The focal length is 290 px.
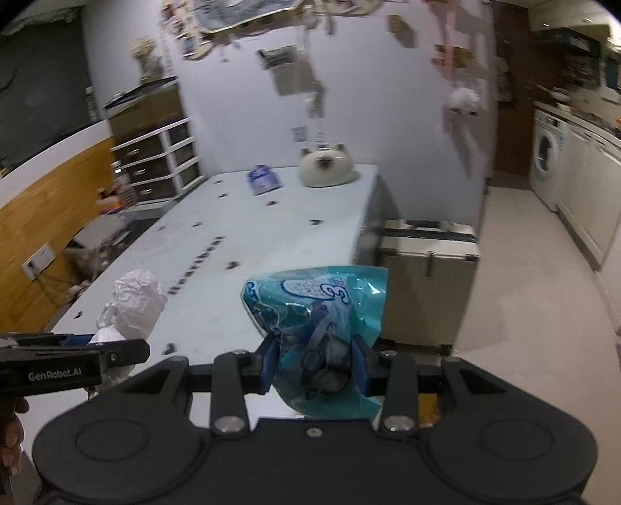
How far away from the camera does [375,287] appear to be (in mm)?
163

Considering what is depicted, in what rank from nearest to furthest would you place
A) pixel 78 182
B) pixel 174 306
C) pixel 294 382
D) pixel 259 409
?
1. pixel 294 382
2. pixel 259 409
3. pixel 174 306
4. pixel 78 182

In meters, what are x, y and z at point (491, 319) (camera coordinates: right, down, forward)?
(0.865, 0.247, 1.231)

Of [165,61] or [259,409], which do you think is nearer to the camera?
[259,409]

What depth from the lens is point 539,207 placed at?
197.5 cm

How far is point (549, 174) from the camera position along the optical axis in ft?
5.922

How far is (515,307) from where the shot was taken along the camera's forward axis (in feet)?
4.103

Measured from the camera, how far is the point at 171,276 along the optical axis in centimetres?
60.5

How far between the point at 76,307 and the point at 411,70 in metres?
1.192

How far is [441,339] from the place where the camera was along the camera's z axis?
109.1 centimetres

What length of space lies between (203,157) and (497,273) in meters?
1.676

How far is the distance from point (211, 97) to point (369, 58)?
61.9 centimetres

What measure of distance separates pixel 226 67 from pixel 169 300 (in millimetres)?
873

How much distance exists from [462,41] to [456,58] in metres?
0.073

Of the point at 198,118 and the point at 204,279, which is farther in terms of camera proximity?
the point at 198,118

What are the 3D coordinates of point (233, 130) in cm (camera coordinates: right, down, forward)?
(-32.9, -55.0, 101.6)

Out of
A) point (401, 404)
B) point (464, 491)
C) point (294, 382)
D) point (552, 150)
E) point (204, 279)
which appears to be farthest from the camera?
point (552, 150)

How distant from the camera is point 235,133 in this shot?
102.5 cm

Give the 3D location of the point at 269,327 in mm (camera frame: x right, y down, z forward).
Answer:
(-22, 27, 134)

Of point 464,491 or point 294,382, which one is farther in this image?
point 294,382

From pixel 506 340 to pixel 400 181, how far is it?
89.0cm

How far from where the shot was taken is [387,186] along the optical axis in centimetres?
100.0

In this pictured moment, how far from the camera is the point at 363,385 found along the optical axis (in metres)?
0.096
